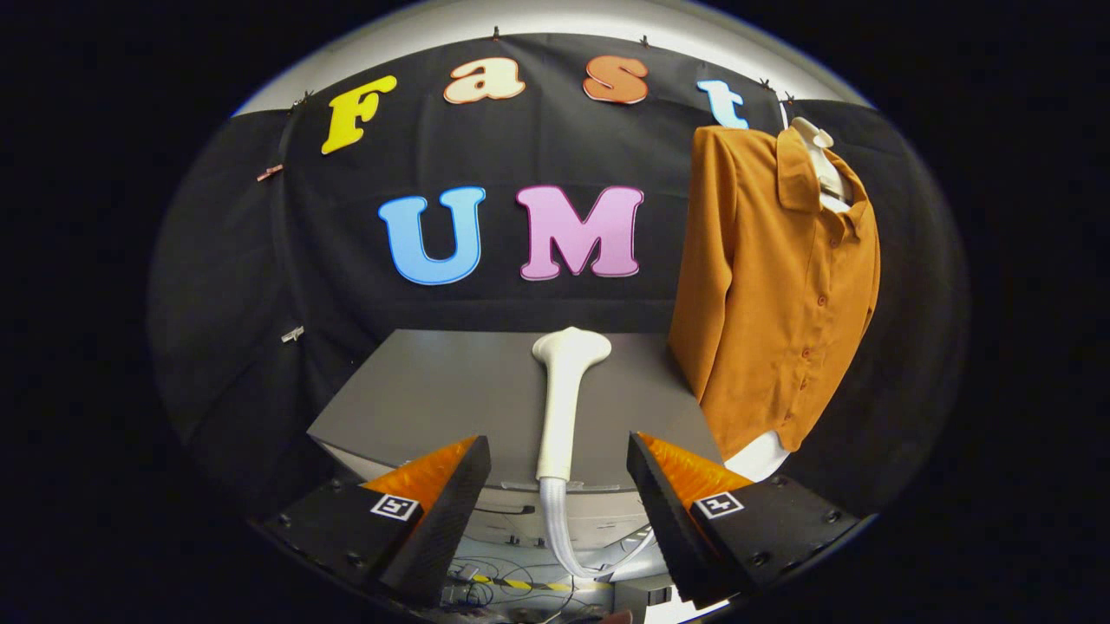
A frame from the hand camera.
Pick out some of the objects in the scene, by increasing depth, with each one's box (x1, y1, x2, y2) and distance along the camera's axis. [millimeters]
- brown button-up shirt: [669, 127, 880, 459], 285 mm
- blue letter U: [378, 186, 486, 285], 649 mm
- pink letter M: [517, 185, 644, 281], 755 mm

